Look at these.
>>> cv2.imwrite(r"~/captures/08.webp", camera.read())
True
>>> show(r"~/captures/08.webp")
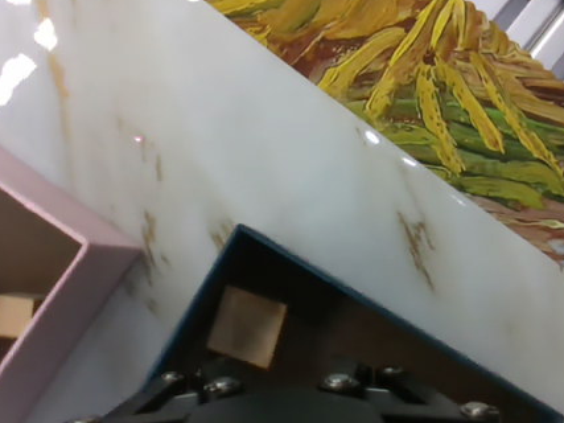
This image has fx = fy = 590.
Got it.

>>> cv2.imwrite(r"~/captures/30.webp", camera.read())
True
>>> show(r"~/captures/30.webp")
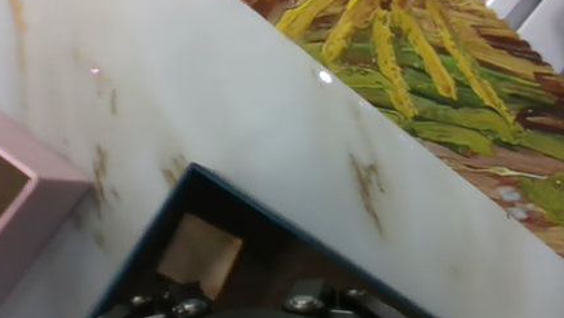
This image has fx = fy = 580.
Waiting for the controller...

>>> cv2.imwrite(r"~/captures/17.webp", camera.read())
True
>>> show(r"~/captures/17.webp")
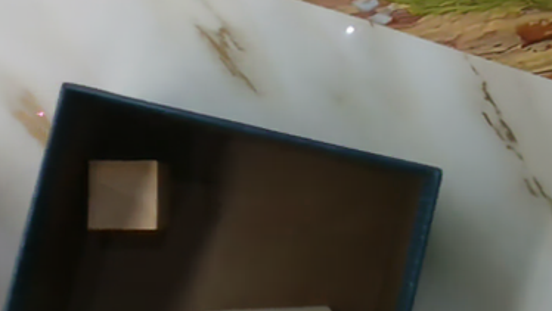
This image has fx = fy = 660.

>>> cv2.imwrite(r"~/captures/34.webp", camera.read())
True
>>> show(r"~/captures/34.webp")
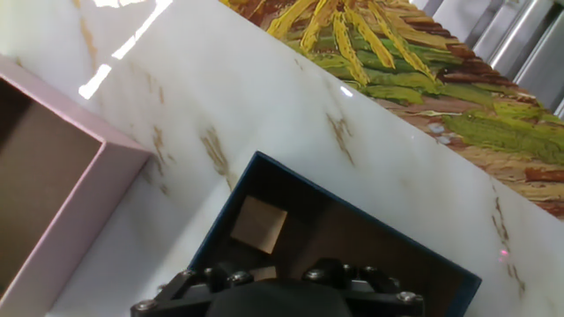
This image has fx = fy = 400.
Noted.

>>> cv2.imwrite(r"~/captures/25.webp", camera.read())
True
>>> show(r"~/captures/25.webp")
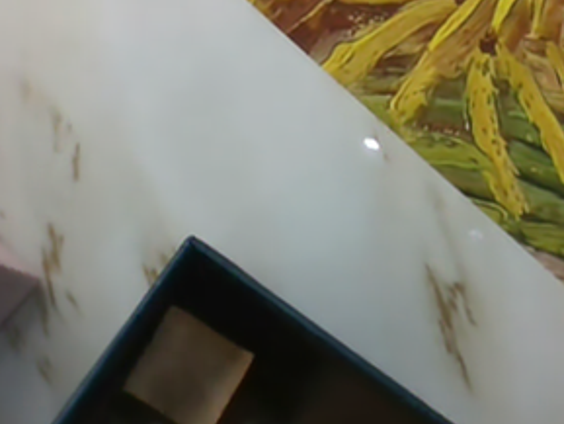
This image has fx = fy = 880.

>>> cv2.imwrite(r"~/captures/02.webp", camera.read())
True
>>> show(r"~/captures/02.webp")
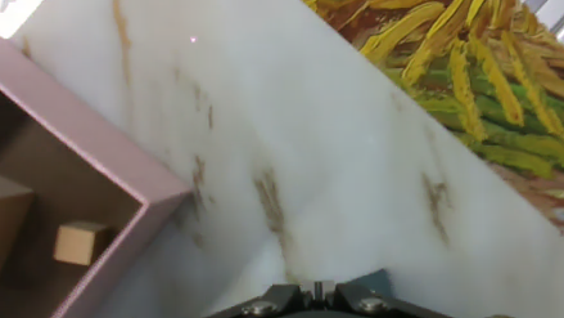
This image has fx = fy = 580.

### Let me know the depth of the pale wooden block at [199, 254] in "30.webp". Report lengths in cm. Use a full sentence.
The pale wooden block at [199, 254] in "30.webp" appears at a camera distance of 29.2 centimetres.

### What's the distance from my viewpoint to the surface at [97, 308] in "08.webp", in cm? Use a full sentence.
By my estimate, the surface at [97, 308] in "08.webp" is 30.4 centimetres from the camera.

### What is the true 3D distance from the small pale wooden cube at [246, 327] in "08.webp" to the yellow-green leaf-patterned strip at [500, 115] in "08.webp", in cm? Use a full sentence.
The actual distance between the small pale wooden cube at [246, 327] in "08.webp" and the yellow-green leaf-patterned strip at [500, 115] in "08.webp" is close to 16.9 centimetres.

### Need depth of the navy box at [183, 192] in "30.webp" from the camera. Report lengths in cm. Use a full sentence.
Seen from the camera, the navy box at [183, 192] in "30.webp" lies at a depth of 28.9 centimetres.

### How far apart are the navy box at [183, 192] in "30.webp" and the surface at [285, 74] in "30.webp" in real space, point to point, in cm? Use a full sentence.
The navy box at [183, 192] in "30.webp" and the surface at [285, 74] in "30.webp" are 8.2 centimetres apart.

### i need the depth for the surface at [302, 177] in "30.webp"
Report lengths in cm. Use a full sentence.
Relative to the camera, the surface at [302, 177] in "30.webp" sits at a depth of 30.6 centimetres.

